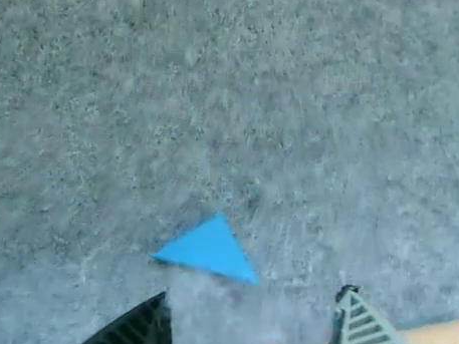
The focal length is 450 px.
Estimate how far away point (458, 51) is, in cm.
20.5
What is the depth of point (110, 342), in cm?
10.6
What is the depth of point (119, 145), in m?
0.20
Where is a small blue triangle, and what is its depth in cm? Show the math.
Pixel: (209, 248)
Edges: (204, 269), (218, 215)
Span in pixels = √((218 - 204)² + (269 - 215)²) = 56 px
Real span ≈ 2.4 cm
Distance from the camera = focal length × real span / span in pixels = 450 × 2.4 / 56 = 19.3 cm
